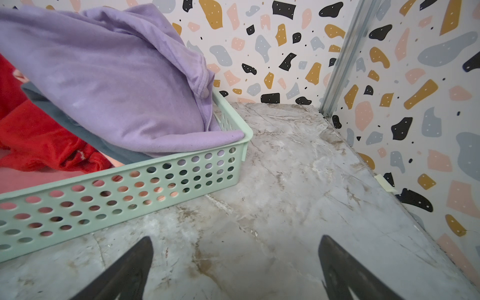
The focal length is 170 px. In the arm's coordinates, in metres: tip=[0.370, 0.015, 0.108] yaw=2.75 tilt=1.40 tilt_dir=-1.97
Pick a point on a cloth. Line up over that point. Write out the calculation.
Cloth: at (109, 61)
Spot straight below the gripper: below the image
Gap right in the image: about -0.128 m
Gap up in the image: about 0.134 m
Image right, in the arm's axes = (cos(yaw), sin(yaw)) = (cos(2.75), sin(2.75)) = (-0.924, 0.382)
Image up, in the arm's axes = (-sin(yaw), cos(yaw)) = (-0.382, -0.924)
Move = gap right * image right + gap up * image up = -0.128 * (-0.924, 0.382) + 0.134 * (-0.382, -0.924) = (0.067, -0.173) m
Target = tip + move = (0.370, 0.015) + (0.067, -0.173) = (0.437, -0.158) m
Length of the move = sqrt(0.067^2 + (-0.173)^2) = 0.186 m
Lined up before moving (within 0.02 m)? 0.186 >= 0.02, so no
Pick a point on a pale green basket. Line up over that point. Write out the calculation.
Pale green basket: at (47, 214)
Spot straight below the gripper: below the image
Gap right in the image: about -0.166 m
Gap up in the image: about 0.044 m
Image right, in the arm's axes = (cos(yaw), sin(yaw)) = (cos(2.75), sin(2.75)) = (-0.924, 0.382)
Image up, in the arm's axes = (-sin(yaw), cos(yaw)) = (-0.382, -0.924)
Move = gap right * image right + gap up * image up = -0.166 * (-0.924, 0.382) + 0.044 * (-0.382, -0.924) = (0.137, -0.104) m
Target = tip + move = (0.370, 0.015) + (0.137, -0.104) = (0.507, -0.089) m
Length of the move = sqrt(0.137^2 + (-0.104)^2) = 0.172 m
Lined up before moving (within 0.02 m)? 0.172 >= 0.02, so no
